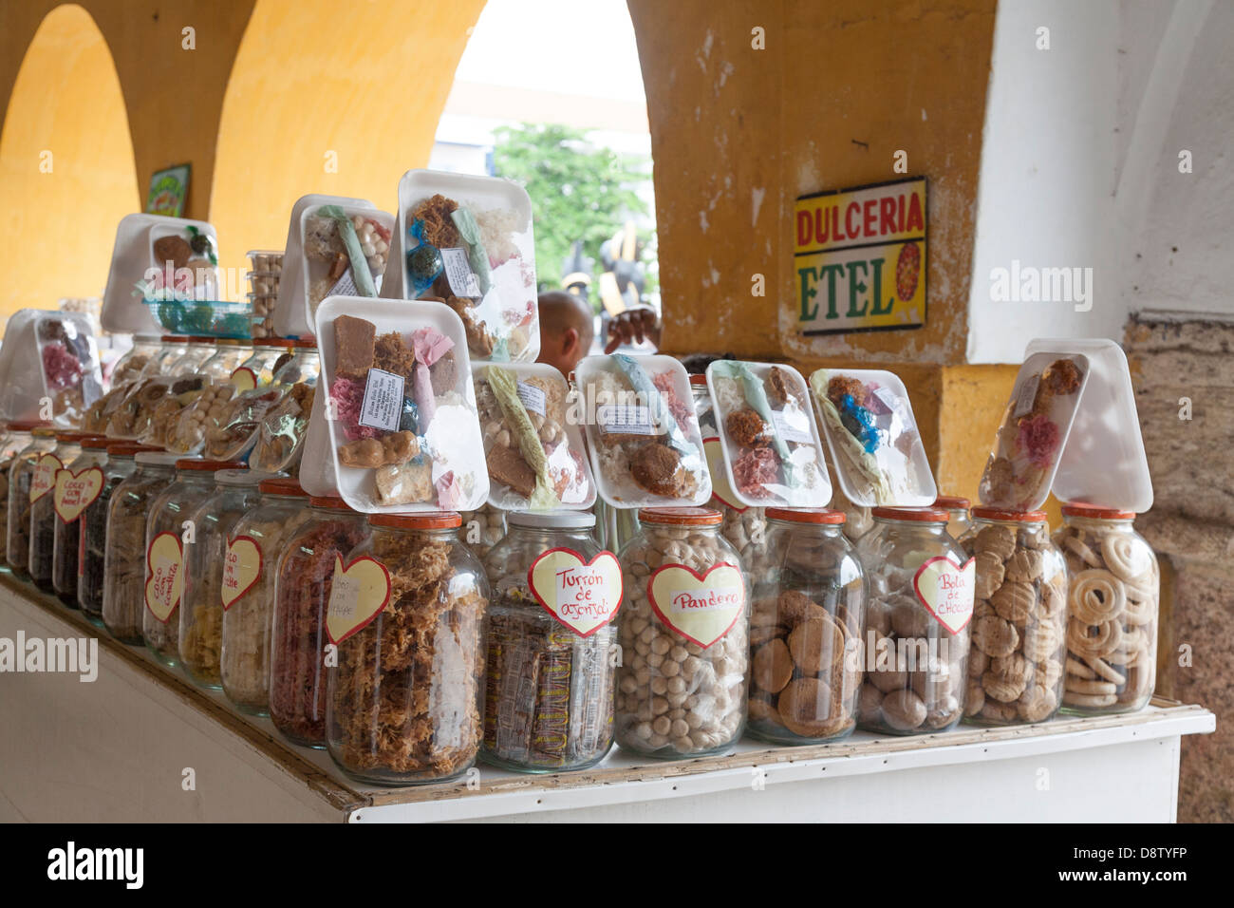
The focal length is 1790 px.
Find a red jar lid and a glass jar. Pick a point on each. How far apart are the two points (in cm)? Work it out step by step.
Red jar lid: pixel (420, 520), depth ≈ 183.7 cm
Glass jar: pixel (412, 660), depth ≈ 180.6 cm
Difference across the image ≈ 14.0 cm
Depth difference = 183.7 - 180.6 = 3.1 cm
Total distance = √(difference across the image² + depth difference²) = √(14.0² + 3.1²) = 14.3 cm
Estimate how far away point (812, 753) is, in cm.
197.1
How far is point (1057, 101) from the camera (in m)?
2.554
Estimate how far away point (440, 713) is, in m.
1.817
